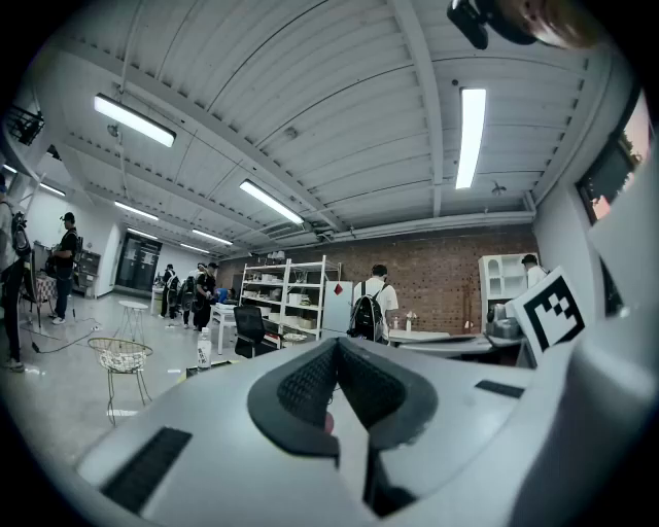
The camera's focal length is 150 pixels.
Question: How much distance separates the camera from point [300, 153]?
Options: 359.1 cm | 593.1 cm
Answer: 359.1 cm

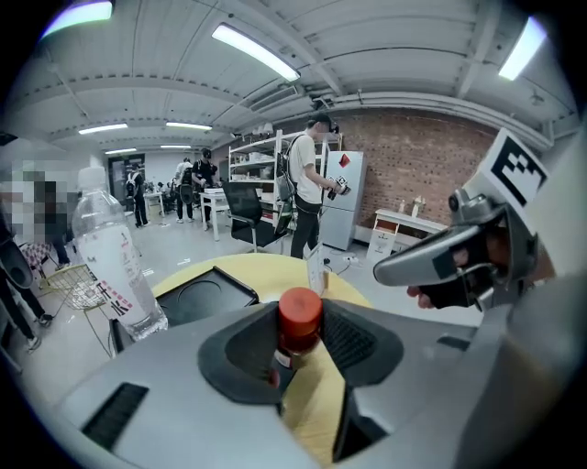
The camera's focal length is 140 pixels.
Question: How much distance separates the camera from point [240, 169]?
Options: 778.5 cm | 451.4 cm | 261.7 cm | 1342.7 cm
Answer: 778.5 cm

